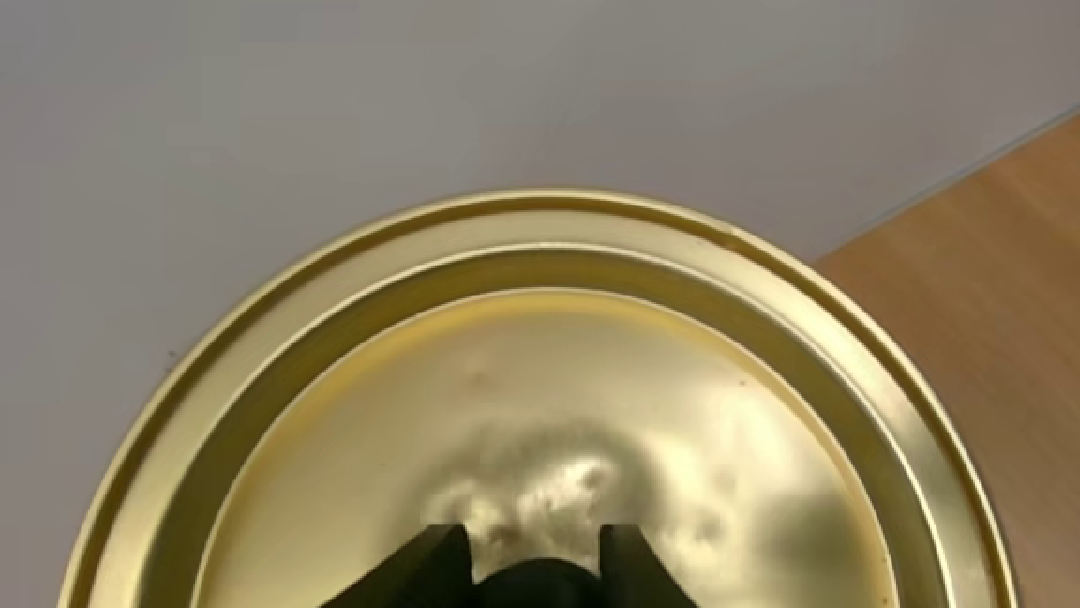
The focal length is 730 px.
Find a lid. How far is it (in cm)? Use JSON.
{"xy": [544, 364], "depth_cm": 14.8}
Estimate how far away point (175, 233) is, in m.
0.20
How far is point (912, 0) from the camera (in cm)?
28.8
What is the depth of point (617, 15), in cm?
22.1
